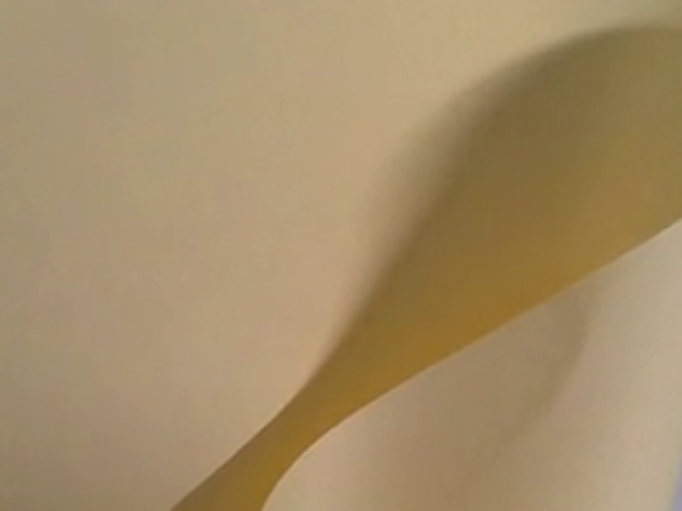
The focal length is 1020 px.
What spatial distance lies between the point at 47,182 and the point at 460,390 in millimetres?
46

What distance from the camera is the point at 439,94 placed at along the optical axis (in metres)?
0.101

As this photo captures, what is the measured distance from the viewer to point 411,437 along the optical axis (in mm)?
100

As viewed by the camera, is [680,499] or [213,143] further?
[680,499]

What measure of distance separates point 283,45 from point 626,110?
0.041 m

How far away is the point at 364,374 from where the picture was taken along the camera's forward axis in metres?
0.097

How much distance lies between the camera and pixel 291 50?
0.303ft

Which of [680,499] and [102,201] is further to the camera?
[680,499]

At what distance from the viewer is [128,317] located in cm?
8.4

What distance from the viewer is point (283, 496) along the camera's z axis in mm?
92

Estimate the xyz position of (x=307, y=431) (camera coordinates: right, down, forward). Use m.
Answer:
(-0.003, 0.016, 0.094)

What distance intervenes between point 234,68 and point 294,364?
0.087 ft

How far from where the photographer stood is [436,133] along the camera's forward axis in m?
0.101

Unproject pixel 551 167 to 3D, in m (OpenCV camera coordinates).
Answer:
(0.021, -0.009, 0.109)

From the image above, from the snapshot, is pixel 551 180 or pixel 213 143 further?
pixel 551 180

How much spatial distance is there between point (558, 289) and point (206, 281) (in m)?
0.041

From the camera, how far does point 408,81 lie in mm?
99

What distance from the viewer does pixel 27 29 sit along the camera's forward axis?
0.261ft

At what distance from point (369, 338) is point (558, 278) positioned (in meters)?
0.024

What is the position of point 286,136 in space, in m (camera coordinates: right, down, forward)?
(-0.005, -0.010, 0.092)

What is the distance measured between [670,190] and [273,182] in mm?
48
